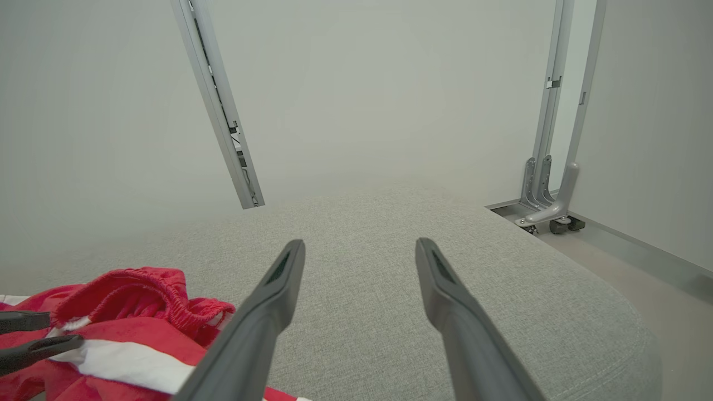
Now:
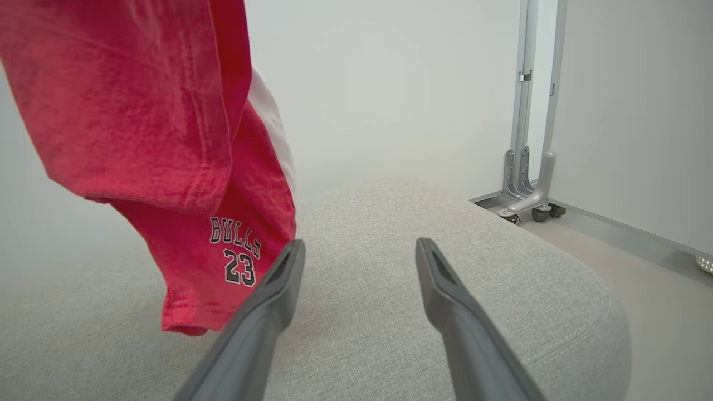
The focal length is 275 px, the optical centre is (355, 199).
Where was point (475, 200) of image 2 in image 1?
[492, 207]
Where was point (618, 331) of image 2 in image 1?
[653, 368]
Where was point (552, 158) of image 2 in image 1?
[576, 169]
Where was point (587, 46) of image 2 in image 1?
[624, 55]
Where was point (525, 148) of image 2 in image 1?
[547, 157]
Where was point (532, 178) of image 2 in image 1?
[553, 188]
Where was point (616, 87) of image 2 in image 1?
[651, 100]
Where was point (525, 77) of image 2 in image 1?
[553, 83]
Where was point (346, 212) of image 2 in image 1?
[364, 215]
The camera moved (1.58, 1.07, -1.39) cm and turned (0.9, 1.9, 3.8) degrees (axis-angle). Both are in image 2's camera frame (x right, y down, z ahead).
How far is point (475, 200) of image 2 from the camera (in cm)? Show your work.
Match in image 1: (492, 207)
Lens distortion: small
Corrected for the turn = (492, 207) rotated by (-0.9, -1.9, -3.8) degrees = (481, 203)
Parallax in x = 481 - 475 = 6 px, too small to triangulate
Depth by eye ~ 108.8 cm
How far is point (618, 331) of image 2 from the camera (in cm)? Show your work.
Match in image 1: (653, 368)
Lens distortion: too large to triangulate
Depth by eye ~ 22.0 cm
